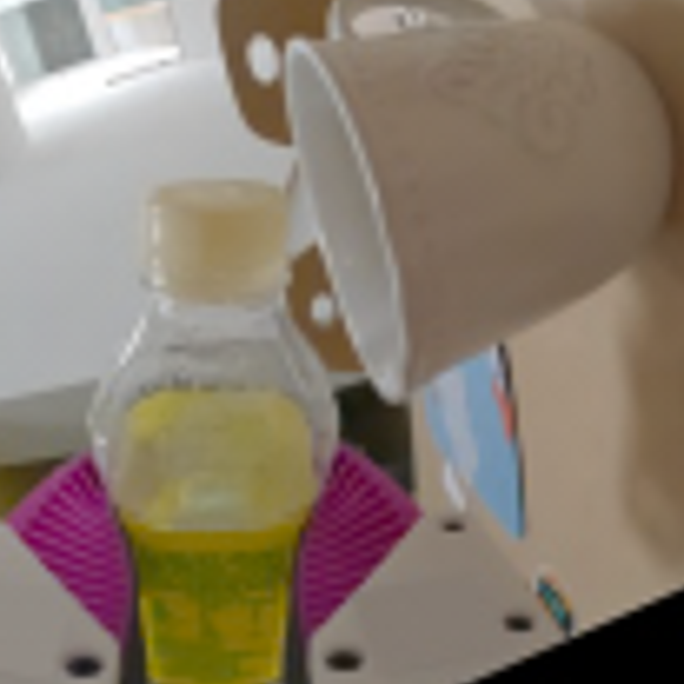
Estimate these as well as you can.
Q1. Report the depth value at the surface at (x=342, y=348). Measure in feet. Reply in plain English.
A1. The surface at (x=342, y=348) lies at roughly 4.0 ft from the camera.

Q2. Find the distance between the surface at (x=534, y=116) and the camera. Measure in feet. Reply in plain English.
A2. The surface at (x=534, y=116) lies at roughly 0.4 ft from the camera.

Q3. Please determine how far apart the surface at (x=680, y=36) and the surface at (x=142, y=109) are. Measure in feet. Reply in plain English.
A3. The distance separating the surface at (x=680, y=36) and the surface at (x=142, y=109) is roughly 27.1 ft.

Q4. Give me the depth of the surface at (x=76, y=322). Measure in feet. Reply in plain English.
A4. The scene depth at the surface at (x=76, y=322) is 12.8 ft.

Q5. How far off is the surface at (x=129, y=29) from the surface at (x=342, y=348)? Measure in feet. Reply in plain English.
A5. The estimated distance from the surface at (x=129, y=29) to the surface at (x=342, y=348) is 24.9 ft.

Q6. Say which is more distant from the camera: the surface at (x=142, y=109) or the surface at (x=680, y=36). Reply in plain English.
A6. Of the pair the surface at (x=142, y=109) and the surface at (x=680, y=36), the one farther out is the surface at (x=142, y=109).

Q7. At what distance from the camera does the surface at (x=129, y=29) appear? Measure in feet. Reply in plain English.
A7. The z-distance from the camera to the surface at (x=129, y=29) is 22.3 ft.

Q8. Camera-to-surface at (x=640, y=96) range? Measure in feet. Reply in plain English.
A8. By my estimate, the surface at (x=640, y=96) is 0.4 ft from the camera.

